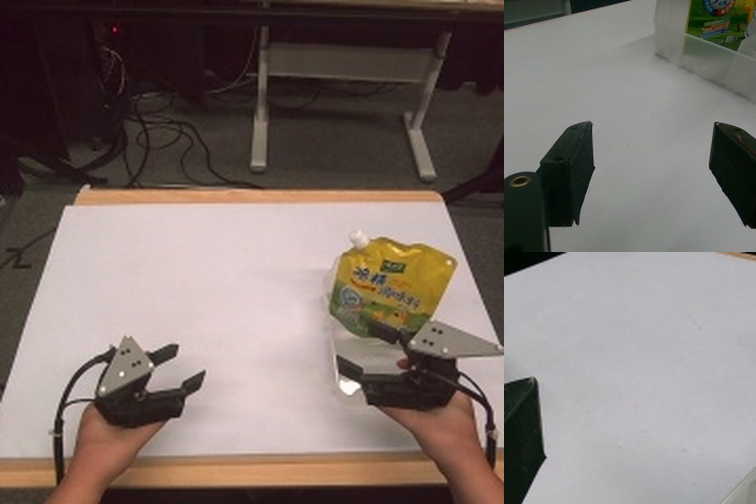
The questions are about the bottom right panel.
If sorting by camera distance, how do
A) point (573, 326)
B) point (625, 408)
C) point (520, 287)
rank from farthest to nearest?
point (520, 287) → point (573, 326) → point (625, 408)

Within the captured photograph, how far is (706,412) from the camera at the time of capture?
294mm

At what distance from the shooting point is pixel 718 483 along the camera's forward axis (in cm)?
24.0

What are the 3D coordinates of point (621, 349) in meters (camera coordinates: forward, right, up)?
(0.381, -0.007, 0.029)

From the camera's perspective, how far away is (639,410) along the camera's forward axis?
30.6cm

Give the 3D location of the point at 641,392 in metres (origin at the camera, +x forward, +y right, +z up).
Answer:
(0.324, 0.010, -0.013)

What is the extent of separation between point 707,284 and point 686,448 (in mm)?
272

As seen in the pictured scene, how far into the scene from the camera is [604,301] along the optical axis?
473mm

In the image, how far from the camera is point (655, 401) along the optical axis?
1.023ft

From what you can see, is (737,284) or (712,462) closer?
(712,462)

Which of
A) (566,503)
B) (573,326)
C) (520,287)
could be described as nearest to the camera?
(566,503)

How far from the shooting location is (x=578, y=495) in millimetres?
249

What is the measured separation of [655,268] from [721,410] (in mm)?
305

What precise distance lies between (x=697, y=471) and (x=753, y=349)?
152 mm

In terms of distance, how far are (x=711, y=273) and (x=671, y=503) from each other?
13.79 inches

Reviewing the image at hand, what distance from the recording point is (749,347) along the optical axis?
1.165ft

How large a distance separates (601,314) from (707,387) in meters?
0.184

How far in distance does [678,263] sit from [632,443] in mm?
344

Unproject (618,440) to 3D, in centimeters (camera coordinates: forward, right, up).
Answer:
(28.3, -0.8, -4.6)

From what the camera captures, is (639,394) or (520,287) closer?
(639,394)

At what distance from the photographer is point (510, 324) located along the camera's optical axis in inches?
17.99

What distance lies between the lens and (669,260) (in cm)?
55.8

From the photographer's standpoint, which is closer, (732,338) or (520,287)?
(732,338)
